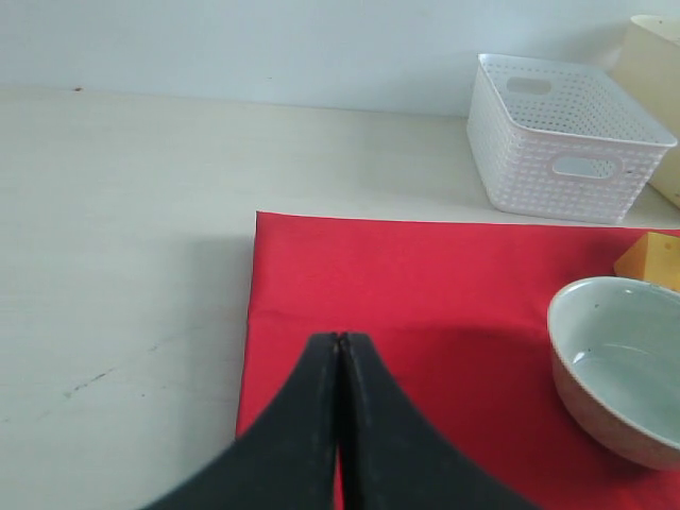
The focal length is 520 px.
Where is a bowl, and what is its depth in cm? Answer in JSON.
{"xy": [622, 367], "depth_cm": 32.8}
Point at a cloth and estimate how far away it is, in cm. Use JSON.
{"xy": [425, 276], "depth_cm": 38.5}
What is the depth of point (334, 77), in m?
0.65
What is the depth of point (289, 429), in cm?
7.7
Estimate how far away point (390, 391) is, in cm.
8.9
